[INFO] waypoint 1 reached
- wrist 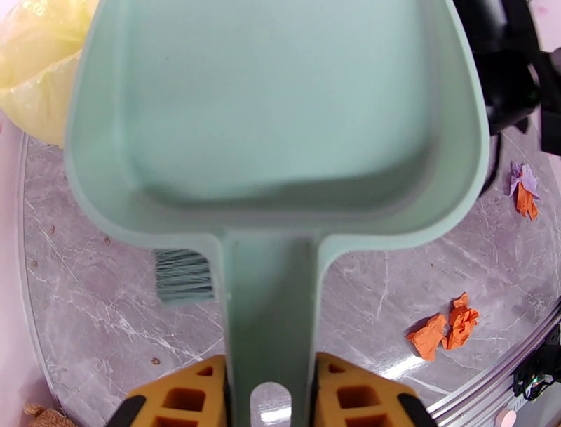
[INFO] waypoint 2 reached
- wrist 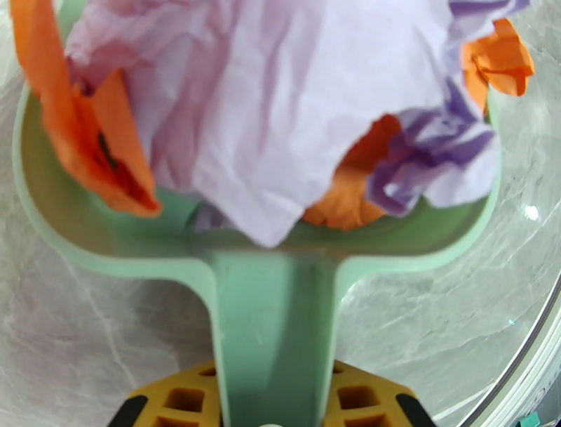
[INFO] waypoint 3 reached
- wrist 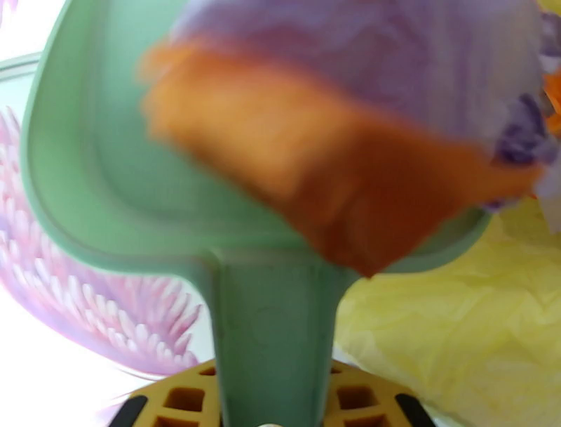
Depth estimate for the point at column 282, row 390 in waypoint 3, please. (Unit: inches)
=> 2.4
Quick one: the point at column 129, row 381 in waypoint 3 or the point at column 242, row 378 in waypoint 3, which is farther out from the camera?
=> point at column 129, row 381 in waypoint 3
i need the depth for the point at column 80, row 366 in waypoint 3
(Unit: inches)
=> 14.1
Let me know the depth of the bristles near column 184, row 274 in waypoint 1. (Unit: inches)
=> 13.4
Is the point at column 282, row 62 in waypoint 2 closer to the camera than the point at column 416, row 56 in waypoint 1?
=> Yep
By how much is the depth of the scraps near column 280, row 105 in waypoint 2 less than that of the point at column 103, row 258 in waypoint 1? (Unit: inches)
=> 11.6
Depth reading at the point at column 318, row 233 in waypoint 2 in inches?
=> 3.4
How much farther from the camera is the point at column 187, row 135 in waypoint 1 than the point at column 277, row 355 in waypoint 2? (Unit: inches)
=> 1.5
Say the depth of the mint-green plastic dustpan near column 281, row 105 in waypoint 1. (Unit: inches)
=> 3.9
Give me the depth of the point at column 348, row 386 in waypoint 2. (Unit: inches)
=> 2.7
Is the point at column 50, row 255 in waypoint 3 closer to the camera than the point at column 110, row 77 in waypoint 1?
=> Nope
